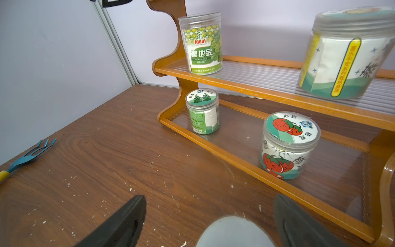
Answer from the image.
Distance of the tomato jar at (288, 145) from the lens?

Somewhere near 8.3 in.

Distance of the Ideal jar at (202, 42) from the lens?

Somewhere near 10.5 in.

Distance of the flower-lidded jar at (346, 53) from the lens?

Somewhere near 6.2 in.

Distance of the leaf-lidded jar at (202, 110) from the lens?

Somewhere near 12.8 in.

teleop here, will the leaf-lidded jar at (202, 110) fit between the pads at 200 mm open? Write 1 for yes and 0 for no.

1

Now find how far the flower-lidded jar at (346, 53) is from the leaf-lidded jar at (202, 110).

Around 9.5 in, point to point.

